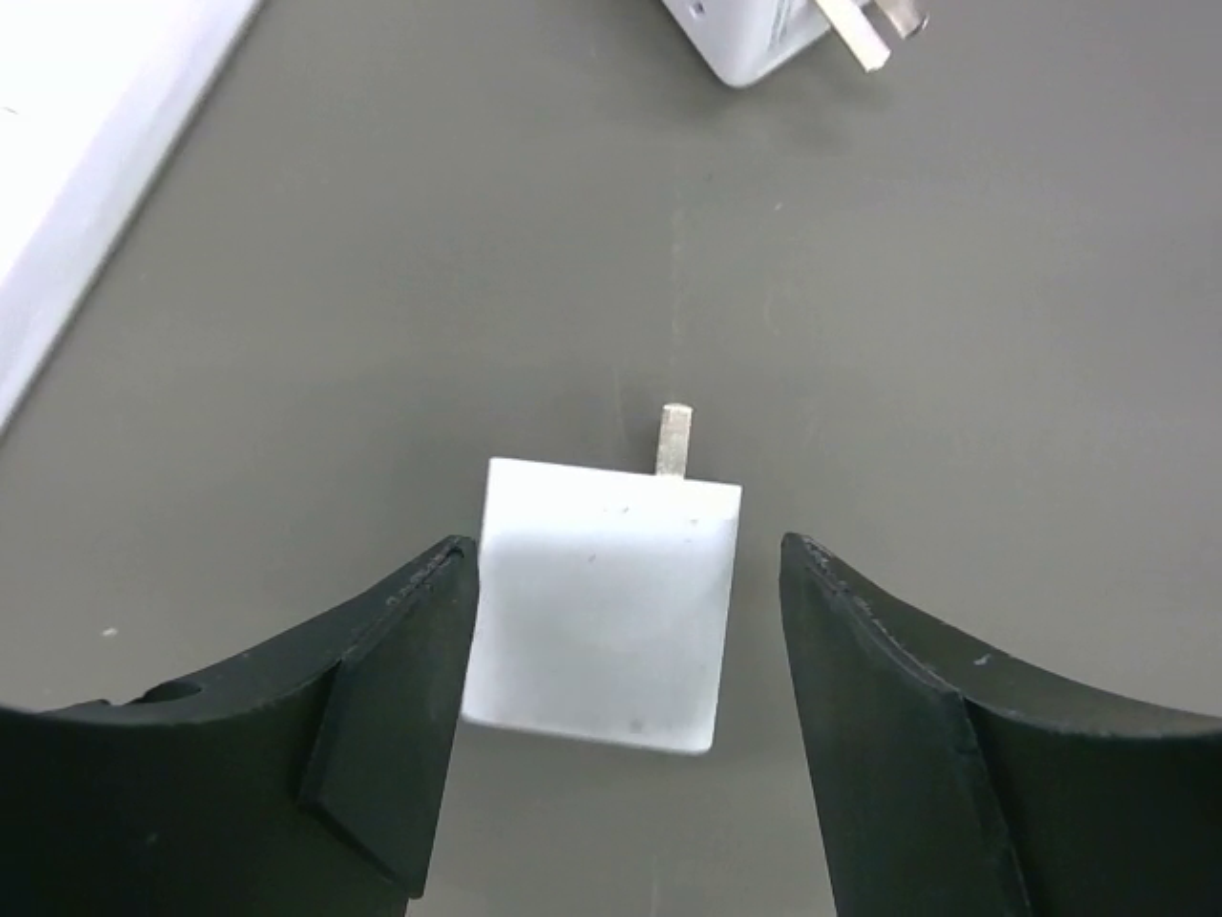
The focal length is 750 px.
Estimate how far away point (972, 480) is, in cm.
17.4
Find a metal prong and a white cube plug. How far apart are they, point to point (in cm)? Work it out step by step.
Metal prong: pixel (674, 440), depth ≈ 16.8 cm
White cube plug: pixel (608, 602), depth ≈ 14.9 cm
Gap across the image ≈ 3.6 cm
Depth gap = 16.8 − 14.9 = 1.9 cm
Distance = √(gap across the image² + depth gap²) = √(3.6² + 1.9²) = 4.1 cm
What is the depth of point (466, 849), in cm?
18.0
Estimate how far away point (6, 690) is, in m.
0.19
